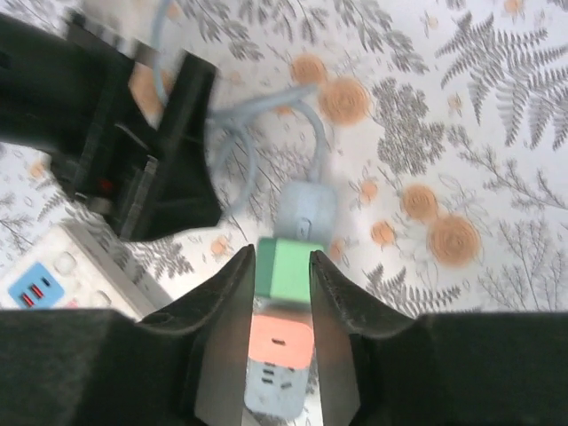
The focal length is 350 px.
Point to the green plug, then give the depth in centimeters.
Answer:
(284, 271), 23.5 centimeters

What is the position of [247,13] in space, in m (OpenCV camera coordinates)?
(-0.035, -0.178, 0.313)

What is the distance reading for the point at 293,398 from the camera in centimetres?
25.0

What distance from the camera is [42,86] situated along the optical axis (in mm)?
151

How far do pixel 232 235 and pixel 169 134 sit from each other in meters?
0.138

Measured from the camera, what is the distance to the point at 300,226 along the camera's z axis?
264mm

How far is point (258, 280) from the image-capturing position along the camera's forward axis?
0.775ft

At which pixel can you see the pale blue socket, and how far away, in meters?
[306, 211], 0.265 meters

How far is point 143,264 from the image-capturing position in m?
0.297

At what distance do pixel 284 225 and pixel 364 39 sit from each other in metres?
0.180

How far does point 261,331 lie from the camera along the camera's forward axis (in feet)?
0.701

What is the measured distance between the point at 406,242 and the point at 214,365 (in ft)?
0.812

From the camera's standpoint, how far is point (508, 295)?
10.89 inches

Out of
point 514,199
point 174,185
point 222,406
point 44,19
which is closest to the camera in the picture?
point 222,406

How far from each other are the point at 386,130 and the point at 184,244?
0.197 m

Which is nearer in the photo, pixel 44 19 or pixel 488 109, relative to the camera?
pixel 488 109

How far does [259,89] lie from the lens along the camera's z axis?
0.305 meters

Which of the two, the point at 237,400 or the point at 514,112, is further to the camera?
the point at 514,112

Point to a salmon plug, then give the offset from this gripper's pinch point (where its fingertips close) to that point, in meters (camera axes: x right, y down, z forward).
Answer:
(280, 333), offset (-0.002, 0.055, 0.063)

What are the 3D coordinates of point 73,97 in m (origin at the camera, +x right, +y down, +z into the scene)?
(-0.099, -0.053, 0.160)
